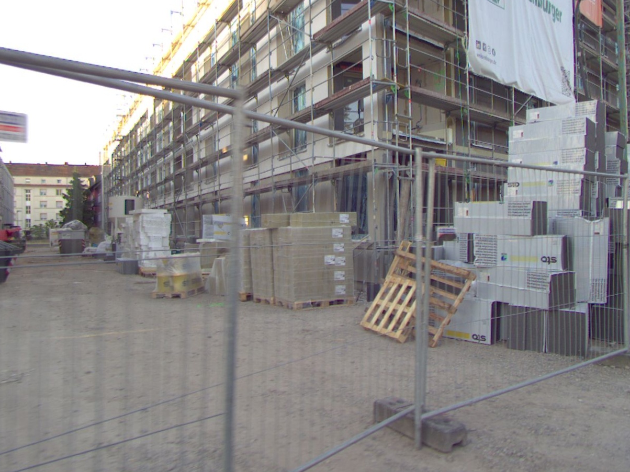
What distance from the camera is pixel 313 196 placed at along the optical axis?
57.9 feet

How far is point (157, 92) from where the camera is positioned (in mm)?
1921

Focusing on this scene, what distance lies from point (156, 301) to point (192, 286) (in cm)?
148

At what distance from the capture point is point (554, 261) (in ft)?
20.9

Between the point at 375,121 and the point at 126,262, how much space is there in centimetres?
905

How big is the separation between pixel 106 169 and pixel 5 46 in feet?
234

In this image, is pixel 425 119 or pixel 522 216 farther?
pixel 425 119

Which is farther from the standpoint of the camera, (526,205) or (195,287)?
(195,287)

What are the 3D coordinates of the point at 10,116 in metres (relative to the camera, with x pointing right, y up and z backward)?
(-0.95, 0.36, -1.54)

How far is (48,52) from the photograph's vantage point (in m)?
1.48

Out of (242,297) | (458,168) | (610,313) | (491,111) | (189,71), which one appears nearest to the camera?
(189,71)

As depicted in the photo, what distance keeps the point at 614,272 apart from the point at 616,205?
0.83 m

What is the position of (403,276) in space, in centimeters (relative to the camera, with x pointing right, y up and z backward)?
(117, -53, -718)

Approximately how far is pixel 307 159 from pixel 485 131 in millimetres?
6320

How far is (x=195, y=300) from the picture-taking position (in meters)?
10.3

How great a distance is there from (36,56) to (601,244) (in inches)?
265

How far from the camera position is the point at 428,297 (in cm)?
675

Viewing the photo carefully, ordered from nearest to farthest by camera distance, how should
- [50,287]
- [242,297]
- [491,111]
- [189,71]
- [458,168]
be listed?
[189,71] < [242,297] < [50,287] < [458,168] < [491,111]

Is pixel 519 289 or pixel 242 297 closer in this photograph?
pixel 519 289

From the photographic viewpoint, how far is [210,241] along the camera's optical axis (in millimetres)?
14477

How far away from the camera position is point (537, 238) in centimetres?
649

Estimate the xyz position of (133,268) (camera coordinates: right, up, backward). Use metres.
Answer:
(-6.01, -1.05, -16.74)

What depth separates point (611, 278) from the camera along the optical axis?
261 inches
